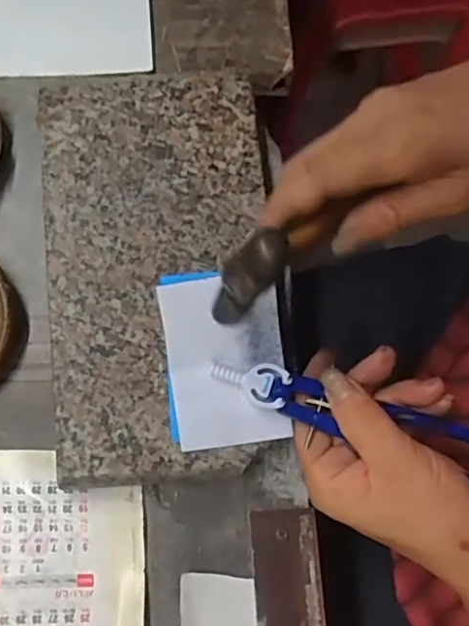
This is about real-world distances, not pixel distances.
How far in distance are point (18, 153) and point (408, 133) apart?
0.243 meters

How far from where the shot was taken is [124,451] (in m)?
0.291

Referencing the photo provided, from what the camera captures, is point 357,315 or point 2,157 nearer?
point 2,157

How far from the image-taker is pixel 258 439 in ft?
0.991

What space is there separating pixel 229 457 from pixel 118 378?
0.075 meters

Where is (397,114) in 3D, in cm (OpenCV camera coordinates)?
(6.4, -7.9, 24.8)

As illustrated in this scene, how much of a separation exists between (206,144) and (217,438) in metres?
0.179

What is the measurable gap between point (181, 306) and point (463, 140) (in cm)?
15.0

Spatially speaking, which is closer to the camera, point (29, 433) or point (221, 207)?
point (29, 433)

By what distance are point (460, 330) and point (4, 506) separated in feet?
1.076

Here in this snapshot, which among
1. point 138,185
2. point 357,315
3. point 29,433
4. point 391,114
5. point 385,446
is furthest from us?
point 357,315

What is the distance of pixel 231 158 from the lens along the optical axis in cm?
35.3

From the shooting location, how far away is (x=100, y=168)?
341 mm

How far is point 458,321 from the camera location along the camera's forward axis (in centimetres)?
42.6

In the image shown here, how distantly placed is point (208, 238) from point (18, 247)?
122 mm

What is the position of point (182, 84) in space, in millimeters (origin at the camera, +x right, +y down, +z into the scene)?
(-35, -141, 365)

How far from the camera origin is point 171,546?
0.990 feet

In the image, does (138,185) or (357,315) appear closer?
(138,185)

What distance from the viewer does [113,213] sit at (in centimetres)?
33.3

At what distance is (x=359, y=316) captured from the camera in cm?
46.3

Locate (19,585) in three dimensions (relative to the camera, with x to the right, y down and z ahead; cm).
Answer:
(-12.0, 15.3, 28.3)

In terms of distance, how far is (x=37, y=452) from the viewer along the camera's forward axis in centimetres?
30.3

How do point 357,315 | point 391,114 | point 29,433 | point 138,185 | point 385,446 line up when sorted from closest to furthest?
1. point 391,114
2. point 385,446
3. point 29,433
4. point 138,185
5. point 357,315
